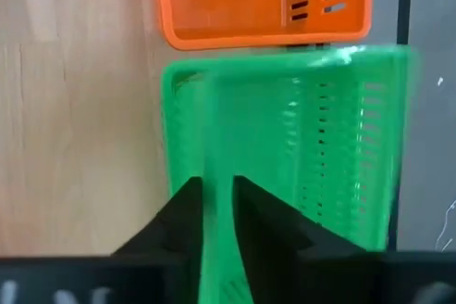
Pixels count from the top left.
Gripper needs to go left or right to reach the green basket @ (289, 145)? Right, that's it.
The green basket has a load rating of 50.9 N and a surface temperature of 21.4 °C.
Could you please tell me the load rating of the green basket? 50.9 N
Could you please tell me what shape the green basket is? Roughly rectangular
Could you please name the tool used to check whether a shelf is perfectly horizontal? A spirit level
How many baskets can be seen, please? Two
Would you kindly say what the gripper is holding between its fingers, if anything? Nothing
